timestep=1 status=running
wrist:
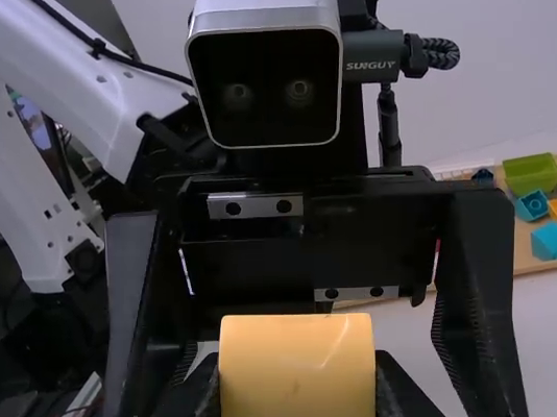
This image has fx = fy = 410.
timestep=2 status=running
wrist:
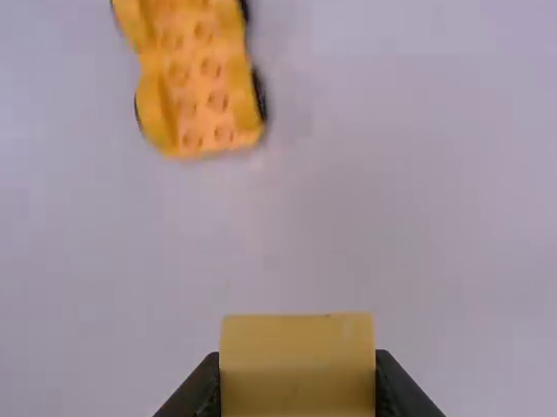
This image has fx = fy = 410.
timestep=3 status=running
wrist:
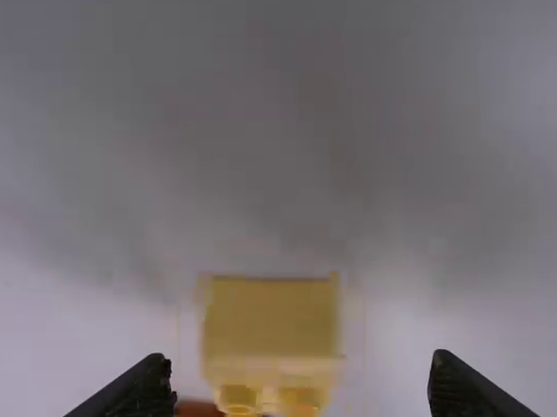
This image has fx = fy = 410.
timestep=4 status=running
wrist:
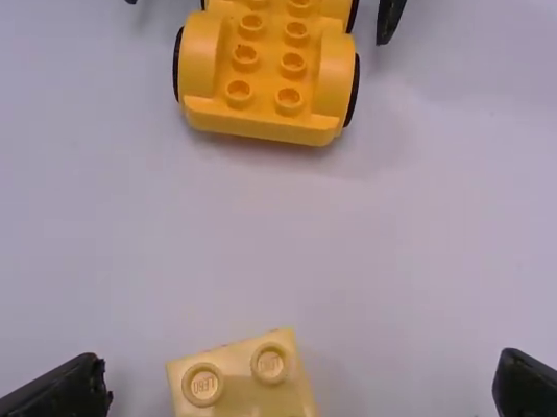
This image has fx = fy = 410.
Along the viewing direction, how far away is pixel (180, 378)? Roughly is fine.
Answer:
roughly 95mm
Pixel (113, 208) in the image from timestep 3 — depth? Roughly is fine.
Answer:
roughly 80mm
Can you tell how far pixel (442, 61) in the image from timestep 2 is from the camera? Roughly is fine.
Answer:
roughly 215mm
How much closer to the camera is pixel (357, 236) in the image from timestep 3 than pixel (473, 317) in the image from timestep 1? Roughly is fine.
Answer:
29mm
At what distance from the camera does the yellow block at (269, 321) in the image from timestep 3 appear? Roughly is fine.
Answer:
roughly 94mm
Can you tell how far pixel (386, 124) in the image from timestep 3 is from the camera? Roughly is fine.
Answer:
roughly 61mm
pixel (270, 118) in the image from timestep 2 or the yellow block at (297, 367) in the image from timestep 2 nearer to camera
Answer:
the yellow block at (297, 367) in the image from timestep 2
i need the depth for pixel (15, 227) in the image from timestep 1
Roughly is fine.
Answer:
roughly 354mm
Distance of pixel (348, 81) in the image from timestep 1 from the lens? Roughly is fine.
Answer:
roughly 122mm
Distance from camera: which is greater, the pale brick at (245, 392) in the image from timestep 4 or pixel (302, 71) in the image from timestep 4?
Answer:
pixel (302, 71) in the image from timestep 4
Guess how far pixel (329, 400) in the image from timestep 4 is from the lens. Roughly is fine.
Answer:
roughly 113mm
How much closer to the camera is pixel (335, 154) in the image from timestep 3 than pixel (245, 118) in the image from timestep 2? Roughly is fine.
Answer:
130mm
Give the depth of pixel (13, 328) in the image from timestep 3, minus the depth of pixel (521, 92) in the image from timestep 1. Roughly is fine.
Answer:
-572mm
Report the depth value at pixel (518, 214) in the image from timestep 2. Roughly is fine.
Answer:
roughly 222mm
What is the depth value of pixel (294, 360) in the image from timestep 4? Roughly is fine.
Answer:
roughly 99mm
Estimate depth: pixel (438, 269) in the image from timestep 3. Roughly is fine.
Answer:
roughly 91mm
